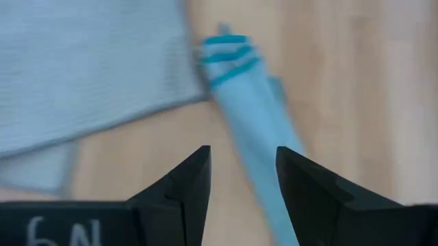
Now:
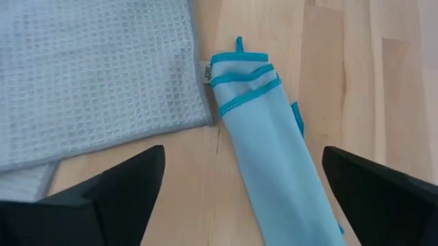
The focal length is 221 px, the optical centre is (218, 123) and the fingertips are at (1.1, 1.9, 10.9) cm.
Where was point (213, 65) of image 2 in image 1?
[203, 48]
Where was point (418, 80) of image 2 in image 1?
[380, 52]
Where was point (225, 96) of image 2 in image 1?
[214, 73]
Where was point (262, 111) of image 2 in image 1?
[245, 84]
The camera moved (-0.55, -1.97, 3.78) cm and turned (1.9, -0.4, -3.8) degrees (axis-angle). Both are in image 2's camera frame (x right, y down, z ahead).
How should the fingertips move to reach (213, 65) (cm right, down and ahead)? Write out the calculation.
Match in image 1: (203, 48)
Lens distortion: small, but the point shifts too little to triangulate reliably
Estimated depth ≈ 19.5 cm
Right of the camera = (x - centre x) · depth / focal length = (213 - 218) · 19.5 / 221 = -0.4 cm
Down from the camera = (y - centre y) · depth / focal length = (65 - 123) · 19.5 / 221 = -5.1 cm
Offset = (right, down, depth) - fingertips = (-0.4, -5.1, 19.5) - (1.1, 1.9, 10.9) = (-1.5, -7.0, 8.6) cm
Between the fingers? no
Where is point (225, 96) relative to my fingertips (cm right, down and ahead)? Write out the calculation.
Match in image 1: (214, 73)
Lens distortion: small, but the point shifts too little to triangulate reliably
Estimated depth ≈ 18.5 cm
Right of the camera = (x - centre x) · depth / focal length = (225 - 218) · 18.5 / 221 = 0.6 cm
Down from the camera = (y - centre y) · depth / focal length = (96 - 123) · 18.5 / 221 = -2.3 cm
Offset = (right, down, depth) - fingertips = (0.6, -2.3, 18.5) - (1.1, 1.9, 10.9) = (-0.5, -4.2, 7.6) cm
Between the fingers? no
